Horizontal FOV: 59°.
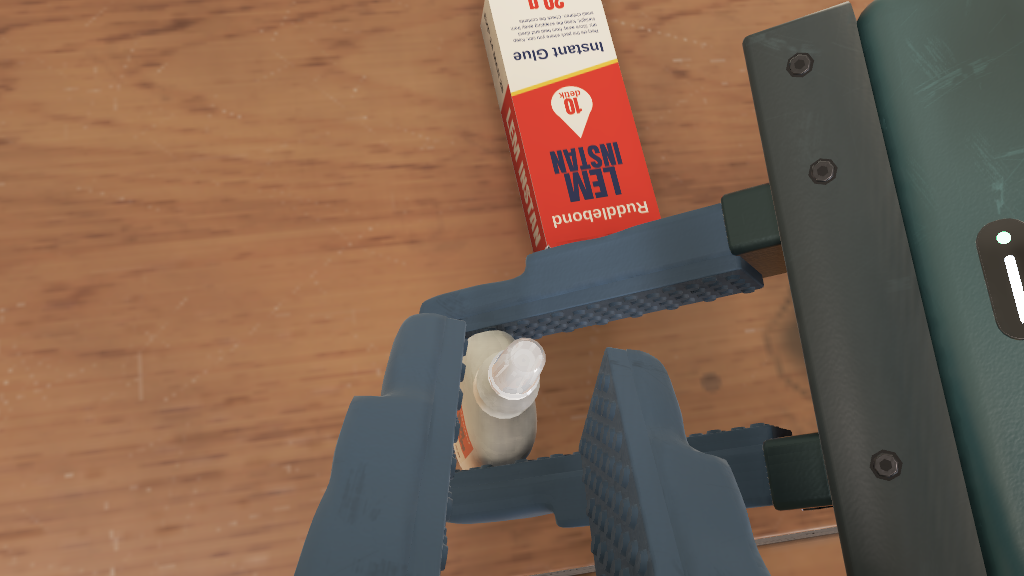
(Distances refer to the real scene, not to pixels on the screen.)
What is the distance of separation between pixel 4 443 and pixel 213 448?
6.2 cm

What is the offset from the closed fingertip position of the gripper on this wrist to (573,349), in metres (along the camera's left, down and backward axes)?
(-0.019, 0.005, -0.153)

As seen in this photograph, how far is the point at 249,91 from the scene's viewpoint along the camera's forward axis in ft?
1.038

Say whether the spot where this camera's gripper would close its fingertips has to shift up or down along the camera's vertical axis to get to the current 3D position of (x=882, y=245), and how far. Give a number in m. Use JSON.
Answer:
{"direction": "up", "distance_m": 0.023}

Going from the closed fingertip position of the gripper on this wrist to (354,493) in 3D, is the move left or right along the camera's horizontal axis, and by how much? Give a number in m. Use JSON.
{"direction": "left", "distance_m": 0.020}

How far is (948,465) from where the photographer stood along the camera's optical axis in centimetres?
13.8

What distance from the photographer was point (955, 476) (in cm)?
13.8

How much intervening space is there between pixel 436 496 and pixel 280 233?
21.7 centimetres

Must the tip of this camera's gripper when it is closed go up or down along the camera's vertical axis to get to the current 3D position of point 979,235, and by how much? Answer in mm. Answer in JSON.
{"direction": "up", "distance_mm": 24}

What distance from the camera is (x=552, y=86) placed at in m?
0.308

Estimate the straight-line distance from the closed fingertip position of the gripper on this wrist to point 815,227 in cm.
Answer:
5.7

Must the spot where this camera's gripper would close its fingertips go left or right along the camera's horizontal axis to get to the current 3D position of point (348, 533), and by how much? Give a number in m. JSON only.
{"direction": "left", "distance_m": 0.019}

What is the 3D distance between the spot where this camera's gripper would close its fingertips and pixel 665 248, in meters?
0.047

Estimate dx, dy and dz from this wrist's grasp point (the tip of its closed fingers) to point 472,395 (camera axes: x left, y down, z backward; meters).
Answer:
(0.010, 0.006, -0.035)

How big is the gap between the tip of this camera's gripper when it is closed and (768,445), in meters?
0.046

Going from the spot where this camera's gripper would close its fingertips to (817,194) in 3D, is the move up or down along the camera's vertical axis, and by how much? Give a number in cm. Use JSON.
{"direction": "up", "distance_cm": 3.2}

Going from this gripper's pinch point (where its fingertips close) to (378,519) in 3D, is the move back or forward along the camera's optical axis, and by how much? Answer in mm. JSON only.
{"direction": "back", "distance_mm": 57}

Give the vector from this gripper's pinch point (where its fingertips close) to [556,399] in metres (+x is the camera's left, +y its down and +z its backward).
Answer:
(-0.013, 0.021, -0.148)

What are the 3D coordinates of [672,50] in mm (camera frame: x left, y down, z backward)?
(-61, -91, -344)

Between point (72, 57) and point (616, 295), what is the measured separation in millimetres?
230
